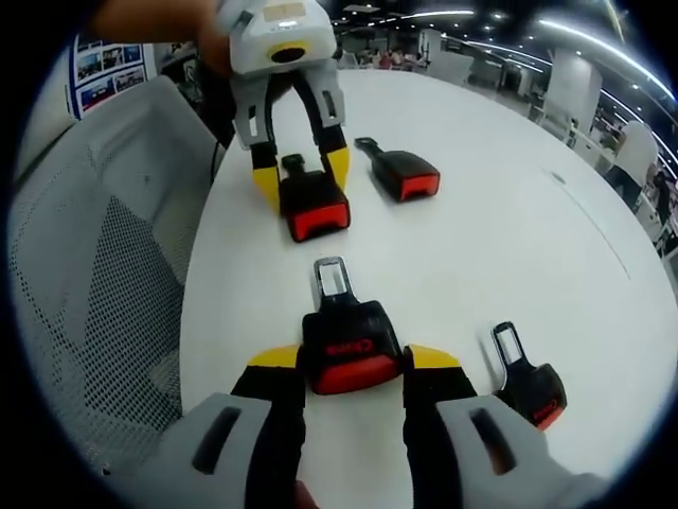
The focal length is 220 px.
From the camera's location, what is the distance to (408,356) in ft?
0.324

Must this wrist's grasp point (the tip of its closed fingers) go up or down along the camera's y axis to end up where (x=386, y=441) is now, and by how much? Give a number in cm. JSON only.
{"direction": "down", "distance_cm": 4.8}

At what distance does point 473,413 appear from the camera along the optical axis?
50 millimetres

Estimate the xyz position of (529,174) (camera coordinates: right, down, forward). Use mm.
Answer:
(337, -147, 289)

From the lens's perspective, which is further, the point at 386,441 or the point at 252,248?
the point at 252,248

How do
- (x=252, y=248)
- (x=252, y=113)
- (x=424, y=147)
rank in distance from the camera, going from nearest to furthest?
(x=252, y=113) < (x=252, y=248) < (x=424, y=147)

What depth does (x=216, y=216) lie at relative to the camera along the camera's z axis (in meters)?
0.220

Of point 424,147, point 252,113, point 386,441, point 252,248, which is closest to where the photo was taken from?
point 386,441

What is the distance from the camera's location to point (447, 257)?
186 millimetres

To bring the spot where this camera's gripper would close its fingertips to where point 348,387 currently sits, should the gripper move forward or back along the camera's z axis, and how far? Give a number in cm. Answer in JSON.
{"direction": "back", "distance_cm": 2.5}

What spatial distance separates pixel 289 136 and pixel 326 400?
37.8 centimetres

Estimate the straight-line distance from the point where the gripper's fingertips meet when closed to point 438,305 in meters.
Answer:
0.076

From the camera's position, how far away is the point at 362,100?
0.477 metres

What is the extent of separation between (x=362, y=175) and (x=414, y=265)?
13.7 cm

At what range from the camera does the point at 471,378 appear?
11.8cm

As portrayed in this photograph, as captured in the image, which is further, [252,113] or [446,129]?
[446,129]

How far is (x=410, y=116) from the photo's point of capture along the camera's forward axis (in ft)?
1.310

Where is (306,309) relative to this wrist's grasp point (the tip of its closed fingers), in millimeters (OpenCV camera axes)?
(-31, -23, 29)

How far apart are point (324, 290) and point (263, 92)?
161 mm

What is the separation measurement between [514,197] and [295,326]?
1.042ft

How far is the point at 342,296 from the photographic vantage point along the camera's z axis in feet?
0.468

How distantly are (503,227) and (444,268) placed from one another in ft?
0.367

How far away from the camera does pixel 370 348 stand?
0.109m

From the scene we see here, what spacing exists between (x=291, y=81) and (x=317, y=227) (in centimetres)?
13.6

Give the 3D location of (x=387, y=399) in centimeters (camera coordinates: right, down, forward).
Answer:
(2.6, 8.8, 11.4)

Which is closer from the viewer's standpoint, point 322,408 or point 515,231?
point 322,408

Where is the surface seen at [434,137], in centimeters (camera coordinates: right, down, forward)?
(15.8, -20.6, 33.4)
